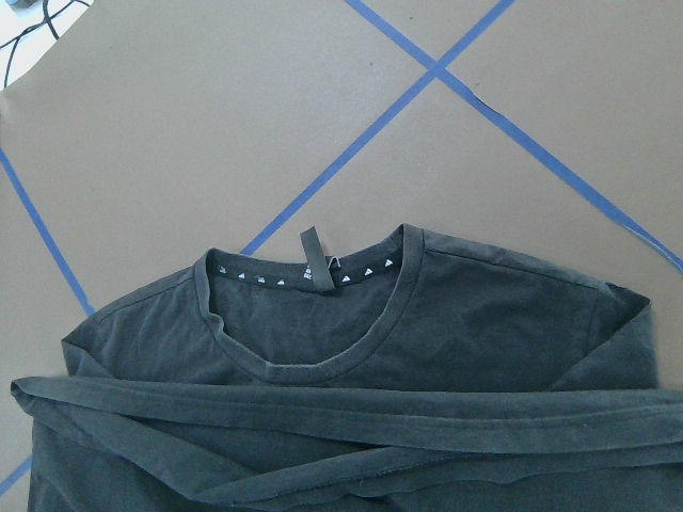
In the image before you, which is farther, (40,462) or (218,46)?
(218,46)

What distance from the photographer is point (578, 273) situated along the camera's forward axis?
14.00 inches

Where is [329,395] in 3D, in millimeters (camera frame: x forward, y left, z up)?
(372, 10, -106)

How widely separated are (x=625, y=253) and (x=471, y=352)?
13.0 cm

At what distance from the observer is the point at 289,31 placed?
1.615 feet

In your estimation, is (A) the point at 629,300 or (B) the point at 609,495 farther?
(A) the point at 629,300

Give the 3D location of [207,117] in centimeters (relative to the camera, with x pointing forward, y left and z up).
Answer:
(49.7, 13.6, 13.8)

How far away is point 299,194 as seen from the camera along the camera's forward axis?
442 millimetres

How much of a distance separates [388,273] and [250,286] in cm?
12.2

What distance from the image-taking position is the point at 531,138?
390 mm

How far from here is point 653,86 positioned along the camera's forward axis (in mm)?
370

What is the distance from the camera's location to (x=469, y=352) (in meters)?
0.364

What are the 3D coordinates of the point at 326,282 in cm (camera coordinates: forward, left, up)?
(40.9, 1.4, -2.3)

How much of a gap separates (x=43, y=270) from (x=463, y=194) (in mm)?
430

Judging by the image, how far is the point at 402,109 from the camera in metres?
0.432

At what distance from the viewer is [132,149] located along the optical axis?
517 mm

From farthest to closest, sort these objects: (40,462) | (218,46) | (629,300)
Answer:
(218,46) → (40,462) → (629,300)

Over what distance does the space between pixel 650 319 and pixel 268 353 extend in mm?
283

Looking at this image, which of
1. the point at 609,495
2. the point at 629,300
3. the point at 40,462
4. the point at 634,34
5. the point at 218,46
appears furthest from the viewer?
the point at 218,46

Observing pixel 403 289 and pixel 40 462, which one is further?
pixel 40 462

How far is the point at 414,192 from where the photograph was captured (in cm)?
41.0

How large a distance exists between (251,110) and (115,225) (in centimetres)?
17.9

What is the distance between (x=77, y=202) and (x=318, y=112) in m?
0.277
